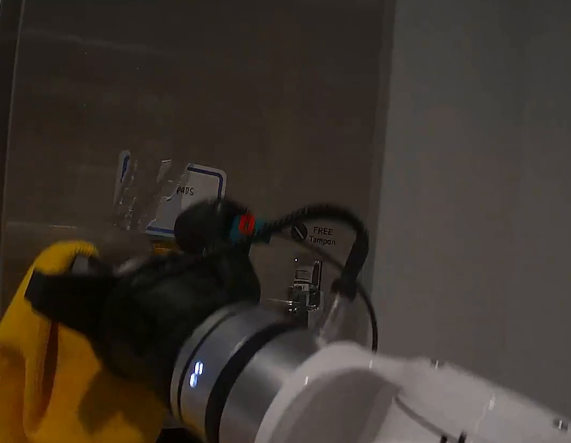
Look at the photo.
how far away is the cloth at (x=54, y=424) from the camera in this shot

268 millimetres

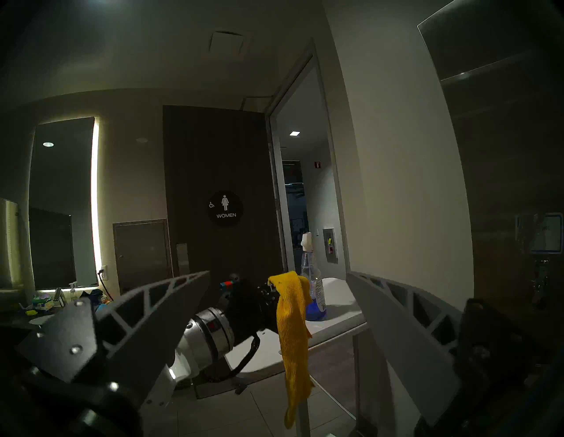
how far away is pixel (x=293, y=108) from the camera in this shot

2569 millimetres

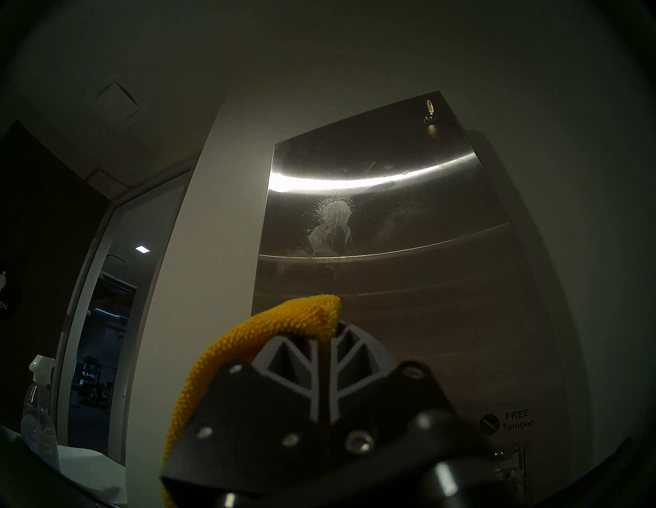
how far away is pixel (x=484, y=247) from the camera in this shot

237 millimetres

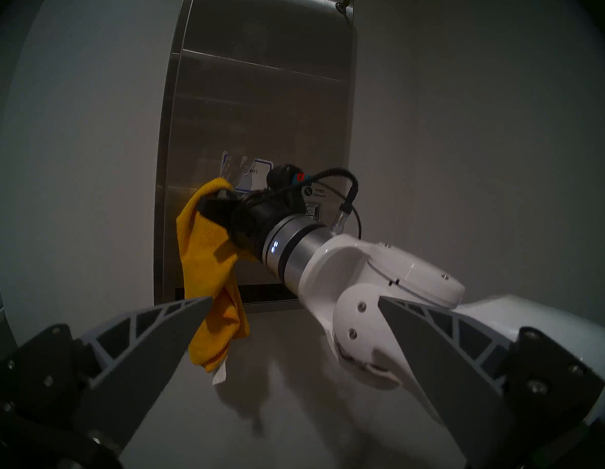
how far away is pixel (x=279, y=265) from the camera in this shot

229 millimetres

